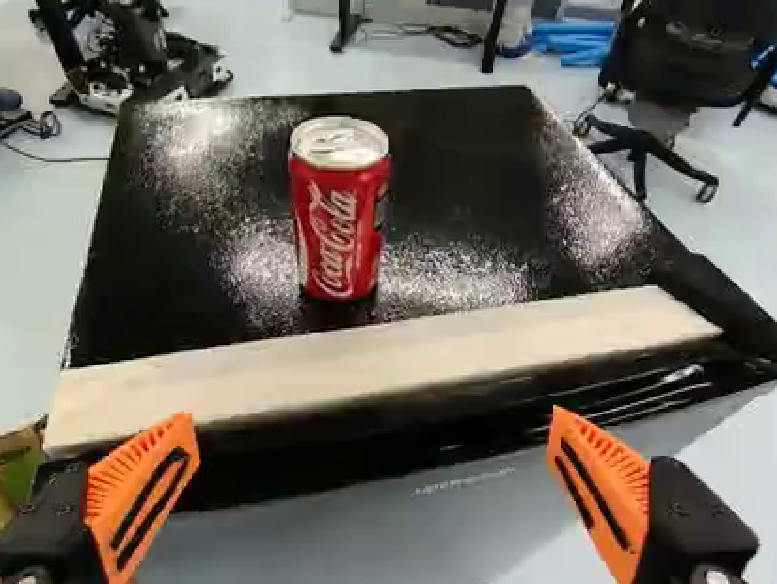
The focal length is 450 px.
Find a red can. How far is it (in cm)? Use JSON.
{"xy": [339, 164], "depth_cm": 23.5}
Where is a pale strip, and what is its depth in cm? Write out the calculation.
Location: (268, 379)
Edges: (50, 415), (684, 305)
Size in the image = sqrt((684 - 50)**2 + (415 - 305)**2) = 643 px
Actual size ~ 41.8 cm
Distance = focal length * actual size / size in the image = 450 * 41.8 / 643 = 29.3 cm
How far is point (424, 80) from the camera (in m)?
2.417
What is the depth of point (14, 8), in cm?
281.8
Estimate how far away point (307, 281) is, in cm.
30.8
